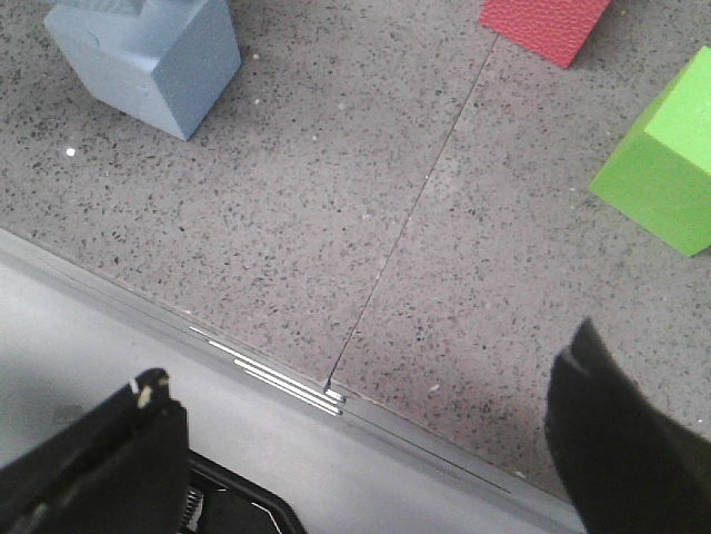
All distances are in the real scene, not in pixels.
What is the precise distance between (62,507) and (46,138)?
0.272m

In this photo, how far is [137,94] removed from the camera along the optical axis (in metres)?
0.269

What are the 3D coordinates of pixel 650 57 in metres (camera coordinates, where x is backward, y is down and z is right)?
(-0.327, -0.117, 0.177)

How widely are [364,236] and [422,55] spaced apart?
0.119 metres

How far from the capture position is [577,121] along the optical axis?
311mm

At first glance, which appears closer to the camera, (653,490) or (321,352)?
(653,490)

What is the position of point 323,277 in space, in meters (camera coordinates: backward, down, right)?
(-0.275, 0.012, -0.014)

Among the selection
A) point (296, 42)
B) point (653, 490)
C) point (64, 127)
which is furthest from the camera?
point (296, 42)

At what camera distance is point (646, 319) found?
0.274 m

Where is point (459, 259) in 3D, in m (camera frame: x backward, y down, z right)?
(-0.281, 0.003, 0.055)

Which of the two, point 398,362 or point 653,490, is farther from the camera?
point 398,362

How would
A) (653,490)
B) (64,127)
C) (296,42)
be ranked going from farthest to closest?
(296,42), (64,127), (653,490)

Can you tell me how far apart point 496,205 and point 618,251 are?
66 millimetres

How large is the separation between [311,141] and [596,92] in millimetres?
166

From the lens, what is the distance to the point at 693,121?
9.56 inches

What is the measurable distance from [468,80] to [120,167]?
0.652 feet

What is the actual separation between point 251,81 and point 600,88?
201 mm

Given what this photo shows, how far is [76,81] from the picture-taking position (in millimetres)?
308

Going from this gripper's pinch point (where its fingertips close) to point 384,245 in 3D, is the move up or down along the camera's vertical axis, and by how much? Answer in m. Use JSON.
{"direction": "up", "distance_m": 0.037}

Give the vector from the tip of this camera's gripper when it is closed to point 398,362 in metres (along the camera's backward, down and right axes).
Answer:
(-0.146, 0.020, 0.019)

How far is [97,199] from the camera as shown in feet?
0.934

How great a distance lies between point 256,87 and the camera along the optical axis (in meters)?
0.310

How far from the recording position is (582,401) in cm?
9.9

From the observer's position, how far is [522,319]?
27.2cm

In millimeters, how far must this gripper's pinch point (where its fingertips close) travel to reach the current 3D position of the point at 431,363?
152

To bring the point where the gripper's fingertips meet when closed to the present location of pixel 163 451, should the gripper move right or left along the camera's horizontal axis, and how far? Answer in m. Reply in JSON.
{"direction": "left", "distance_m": 0.039}
